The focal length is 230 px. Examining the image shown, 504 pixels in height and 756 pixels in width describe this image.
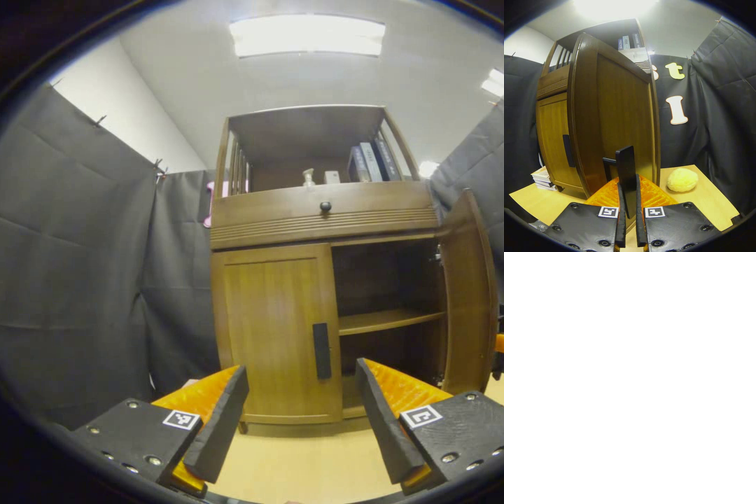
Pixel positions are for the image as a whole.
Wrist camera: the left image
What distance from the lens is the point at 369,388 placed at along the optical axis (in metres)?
0.09

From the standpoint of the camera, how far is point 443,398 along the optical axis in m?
0.06

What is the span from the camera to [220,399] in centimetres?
10.2

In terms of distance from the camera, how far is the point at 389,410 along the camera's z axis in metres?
0.07

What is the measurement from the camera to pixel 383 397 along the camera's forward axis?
0.258ft

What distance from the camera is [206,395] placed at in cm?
10.6

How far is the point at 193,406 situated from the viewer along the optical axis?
0.09 metres
